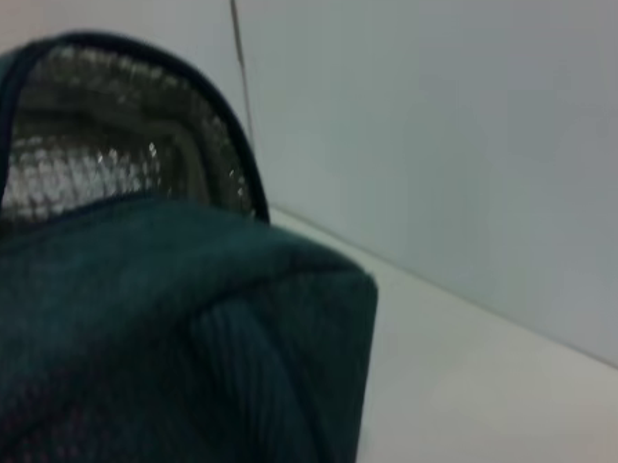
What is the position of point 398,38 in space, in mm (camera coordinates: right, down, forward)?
(43, -92, 399)

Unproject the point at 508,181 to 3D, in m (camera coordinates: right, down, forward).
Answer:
(0.091, -0.023, 0.381)

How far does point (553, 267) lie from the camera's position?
38.2 centimetres

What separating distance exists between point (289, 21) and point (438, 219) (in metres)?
0.136

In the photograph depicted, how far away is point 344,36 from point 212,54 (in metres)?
0.133

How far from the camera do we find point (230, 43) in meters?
0.514

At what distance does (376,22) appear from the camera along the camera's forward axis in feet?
1.334

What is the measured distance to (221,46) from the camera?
52.2 centimetres

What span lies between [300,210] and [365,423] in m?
0.196

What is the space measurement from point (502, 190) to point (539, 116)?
46mm

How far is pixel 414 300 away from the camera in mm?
458

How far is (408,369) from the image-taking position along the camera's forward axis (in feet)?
1.318

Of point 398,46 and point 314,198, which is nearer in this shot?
point 398,46

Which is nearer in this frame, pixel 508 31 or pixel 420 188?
pixel 508 31

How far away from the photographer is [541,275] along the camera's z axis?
0.390 m

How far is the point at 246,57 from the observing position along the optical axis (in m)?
0.506

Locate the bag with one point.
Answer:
[136,369]

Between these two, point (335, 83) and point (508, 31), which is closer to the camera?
point (508, 31)
